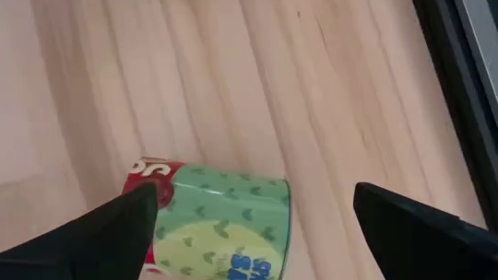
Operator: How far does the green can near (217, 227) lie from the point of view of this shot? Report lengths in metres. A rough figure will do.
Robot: 0.14 m
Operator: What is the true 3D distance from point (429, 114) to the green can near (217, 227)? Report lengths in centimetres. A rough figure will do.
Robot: 19 cm
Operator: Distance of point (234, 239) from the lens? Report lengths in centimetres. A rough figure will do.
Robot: 14 cm
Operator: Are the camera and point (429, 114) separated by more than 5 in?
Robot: yes
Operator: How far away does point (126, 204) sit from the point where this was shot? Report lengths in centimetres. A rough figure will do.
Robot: 8 cm
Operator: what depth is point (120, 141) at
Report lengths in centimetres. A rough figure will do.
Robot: 20 cm
